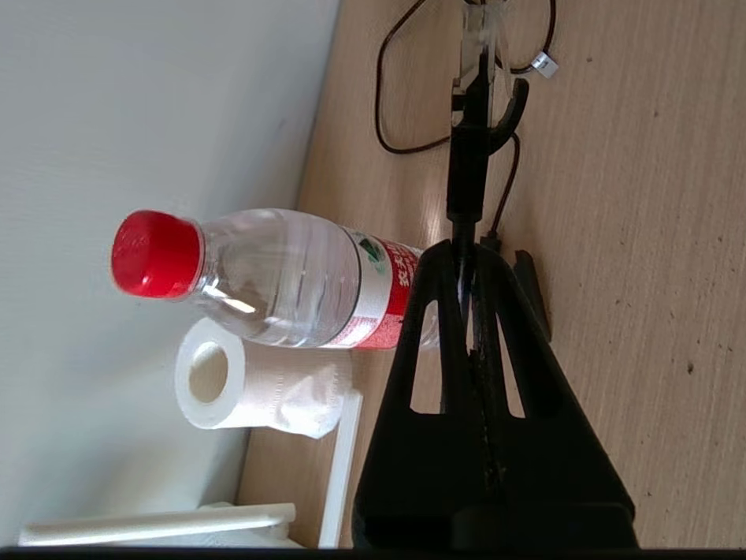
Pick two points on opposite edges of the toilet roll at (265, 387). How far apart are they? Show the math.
Physical span ≈ 12.3 cm
Edge pixels: (176, 366), (342, 406)
Span in pixels = √((342 − 176)² + (406 − 366)²) = 171 px
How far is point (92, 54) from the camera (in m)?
0.34
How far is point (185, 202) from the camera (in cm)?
39.7
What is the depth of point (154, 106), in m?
0.37
